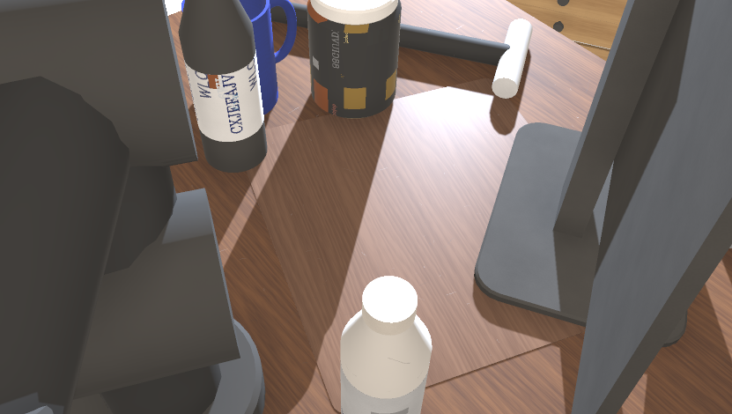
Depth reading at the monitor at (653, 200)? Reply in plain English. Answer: The monitor at (653, 200) sits 13.2 inches from the camera.
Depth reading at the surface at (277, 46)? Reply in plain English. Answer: The surface at (277, 46) sits 30.9 inches from the camera.
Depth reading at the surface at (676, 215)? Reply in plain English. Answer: The surface at (676, 215) sits 11.0 inches from the camera.
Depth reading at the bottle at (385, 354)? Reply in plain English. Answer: The bottle at (385, 354) sits 15.2 inches from the camera.
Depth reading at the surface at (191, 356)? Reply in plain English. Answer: The surface at (191, 356) sits 14.6 inches from the camera.
